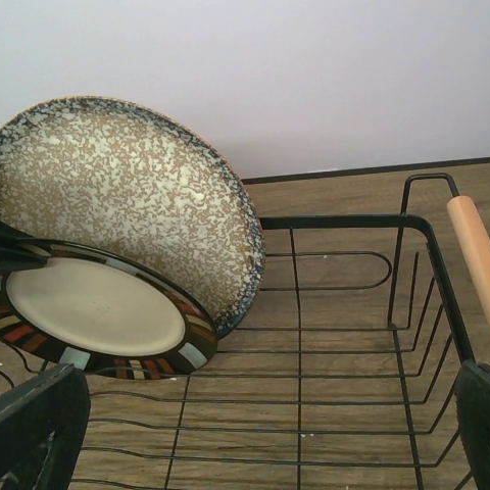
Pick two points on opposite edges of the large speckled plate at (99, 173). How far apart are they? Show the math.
Physical size ≈ 24.0 cm
Opposite edges: (3, 126), (262, 263)
Size in pixels = √((262 − 3)² + (263 − 126)²) = 293 px
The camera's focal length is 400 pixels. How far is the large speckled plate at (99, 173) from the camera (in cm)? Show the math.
Depth = focal length × physical size / size in pixels = 400 × 24.0 / 293 = 32.8 cm
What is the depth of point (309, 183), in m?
0.634
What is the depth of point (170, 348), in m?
0.402
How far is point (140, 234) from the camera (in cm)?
37.3
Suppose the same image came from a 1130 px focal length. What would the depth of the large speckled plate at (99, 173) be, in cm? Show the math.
Depth = focal length × physical size / size in pixels = 1130 × 24.0 / 293 = 92.6 cm
